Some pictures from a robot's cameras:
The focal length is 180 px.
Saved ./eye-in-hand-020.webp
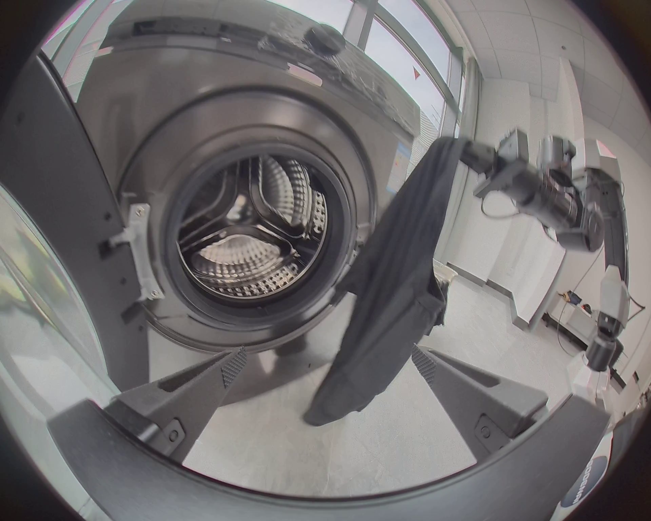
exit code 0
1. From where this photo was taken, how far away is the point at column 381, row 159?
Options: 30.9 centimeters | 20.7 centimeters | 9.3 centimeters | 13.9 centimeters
30.9 centimeters
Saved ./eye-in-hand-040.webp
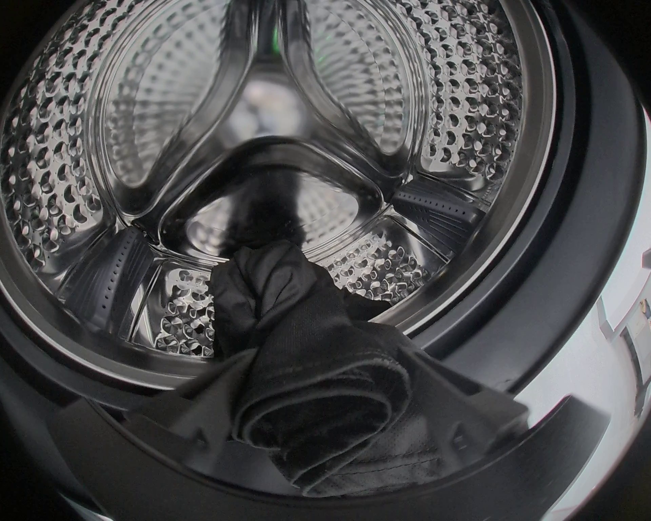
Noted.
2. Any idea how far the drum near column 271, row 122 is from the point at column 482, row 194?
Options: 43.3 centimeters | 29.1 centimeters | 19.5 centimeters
29.1 centimeters
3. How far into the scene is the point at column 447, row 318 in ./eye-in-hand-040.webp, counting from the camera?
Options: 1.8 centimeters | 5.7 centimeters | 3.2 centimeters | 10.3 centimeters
10.3 centimeters
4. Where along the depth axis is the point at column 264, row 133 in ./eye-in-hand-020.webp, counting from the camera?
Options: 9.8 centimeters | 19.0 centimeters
19.0 centimeters
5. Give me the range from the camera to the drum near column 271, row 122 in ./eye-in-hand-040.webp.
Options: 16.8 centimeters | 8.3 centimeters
16.8 centimeters
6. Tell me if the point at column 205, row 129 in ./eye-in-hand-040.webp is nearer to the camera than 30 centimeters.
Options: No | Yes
Yes
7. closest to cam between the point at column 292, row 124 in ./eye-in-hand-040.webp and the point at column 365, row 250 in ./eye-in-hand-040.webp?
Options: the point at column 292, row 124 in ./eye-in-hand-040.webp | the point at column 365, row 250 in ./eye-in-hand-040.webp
the point at column 292, row 124 in ./eye-in-hand-040.webp
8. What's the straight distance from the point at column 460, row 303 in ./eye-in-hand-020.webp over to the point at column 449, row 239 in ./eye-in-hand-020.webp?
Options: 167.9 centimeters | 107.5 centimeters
107.5 centimeters
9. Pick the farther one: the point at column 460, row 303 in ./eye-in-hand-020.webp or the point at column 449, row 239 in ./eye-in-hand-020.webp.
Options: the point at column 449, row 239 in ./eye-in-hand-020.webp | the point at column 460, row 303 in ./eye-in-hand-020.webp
the point at column 449, row 239 in ./eye-in-hand-020.webp
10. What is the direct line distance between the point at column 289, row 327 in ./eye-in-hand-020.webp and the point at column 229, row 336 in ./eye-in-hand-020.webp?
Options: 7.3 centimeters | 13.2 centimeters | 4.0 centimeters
13.2 centimeters
